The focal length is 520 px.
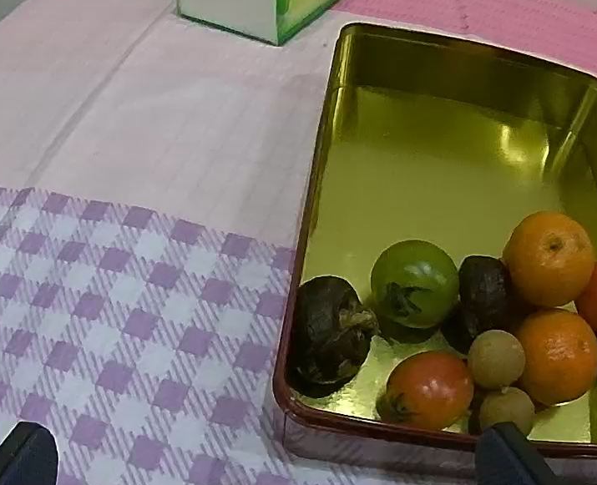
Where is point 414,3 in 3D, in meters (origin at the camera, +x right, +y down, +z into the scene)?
(0.105, -0.214, 0.419)

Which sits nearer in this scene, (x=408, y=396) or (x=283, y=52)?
(x=408, y=396)

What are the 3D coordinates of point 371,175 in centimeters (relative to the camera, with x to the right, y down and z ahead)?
(4.0, -3.7, 27.9)

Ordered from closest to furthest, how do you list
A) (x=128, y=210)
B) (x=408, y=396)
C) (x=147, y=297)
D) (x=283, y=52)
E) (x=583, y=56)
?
1. (x=408, y=396)
2. (x=147, y=297)
3. (x=128, y=210)
4. (x=283, y=52)
5. (x=583, y=56)

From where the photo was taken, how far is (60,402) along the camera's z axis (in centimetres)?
19.3

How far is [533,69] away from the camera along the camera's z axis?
0.291 meters

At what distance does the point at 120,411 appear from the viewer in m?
0.194

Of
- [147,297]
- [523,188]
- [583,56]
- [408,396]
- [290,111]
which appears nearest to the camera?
[408,396]

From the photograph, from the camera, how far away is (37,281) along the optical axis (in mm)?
228

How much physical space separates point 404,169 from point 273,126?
0.081 metres

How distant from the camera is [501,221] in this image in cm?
26.5

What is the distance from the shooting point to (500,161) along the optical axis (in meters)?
0.294

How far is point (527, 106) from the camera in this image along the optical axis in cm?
31.1

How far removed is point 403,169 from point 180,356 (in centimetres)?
15.8

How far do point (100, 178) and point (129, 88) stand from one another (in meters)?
0.085

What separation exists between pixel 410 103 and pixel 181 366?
0.217 metres

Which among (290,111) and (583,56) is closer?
(290,111)

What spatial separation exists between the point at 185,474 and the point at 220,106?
21.7 cm

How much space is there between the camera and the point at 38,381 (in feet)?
0.648

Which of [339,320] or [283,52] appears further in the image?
[283,52]

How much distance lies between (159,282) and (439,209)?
14.8 cm

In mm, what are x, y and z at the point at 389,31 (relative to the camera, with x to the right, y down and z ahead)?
(56, -128, 292)

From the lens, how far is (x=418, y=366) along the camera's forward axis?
18.4 cm
